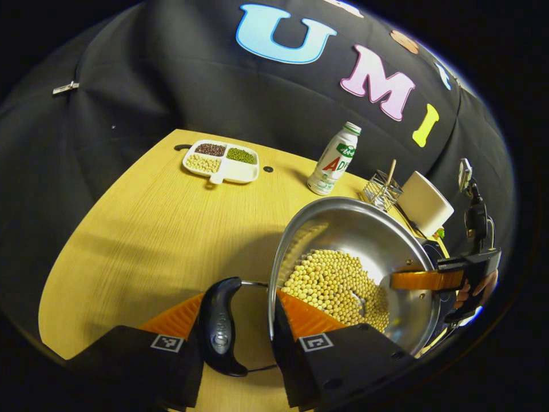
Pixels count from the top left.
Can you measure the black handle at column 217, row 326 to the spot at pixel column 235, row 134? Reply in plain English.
59.8 centimeters or so.

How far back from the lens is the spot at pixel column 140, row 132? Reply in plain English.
It's roughly 42.8 centimeters from the lens.

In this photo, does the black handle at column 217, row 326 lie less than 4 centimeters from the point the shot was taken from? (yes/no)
no

